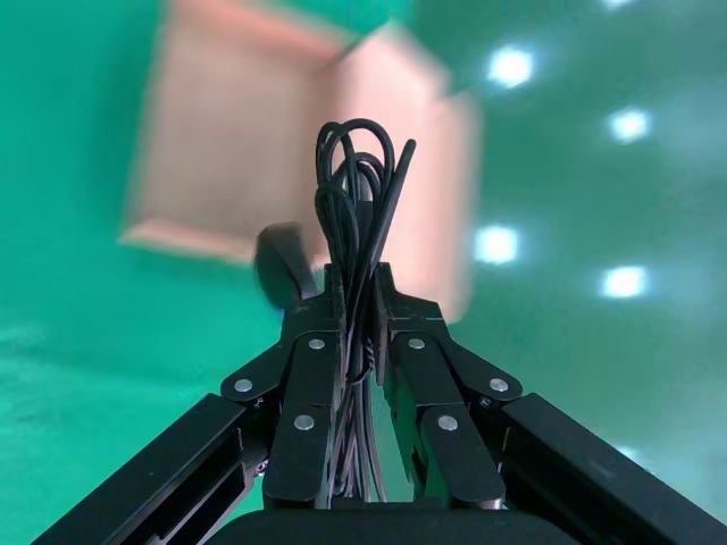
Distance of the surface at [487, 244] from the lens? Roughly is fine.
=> roughly 64cm
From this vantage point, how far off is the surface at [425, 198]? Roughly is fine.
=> roughly 59cm
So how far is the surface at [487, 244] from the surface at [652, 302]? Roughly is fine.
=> roughly 38cm
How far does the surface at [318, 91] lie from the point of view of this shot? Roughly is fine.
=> roughly 52cm
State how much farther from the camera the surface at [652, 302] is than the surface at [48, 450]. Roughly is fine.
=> roughly 47cm
